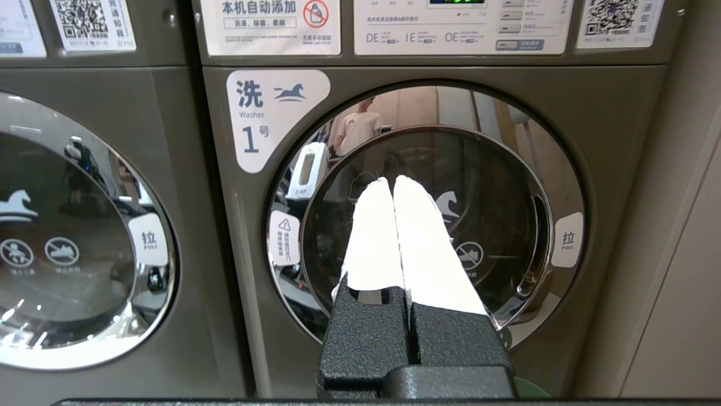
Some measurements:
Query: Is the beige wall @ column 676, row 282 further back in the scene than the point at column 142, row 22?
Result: Yes.
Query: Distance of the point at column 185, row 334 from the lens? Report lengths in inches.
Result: 28.4 in.
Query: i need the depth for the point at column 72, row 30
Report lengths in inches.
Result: 19.8 in.
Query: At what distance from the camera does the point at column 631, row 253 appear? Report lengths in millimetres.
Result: 681 mm.
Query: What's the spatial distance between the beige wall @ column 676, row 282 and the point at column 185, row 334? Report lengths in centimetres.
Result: 92.0 cm.
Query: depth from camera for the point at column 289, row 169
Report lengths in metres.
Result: 0.565 m.
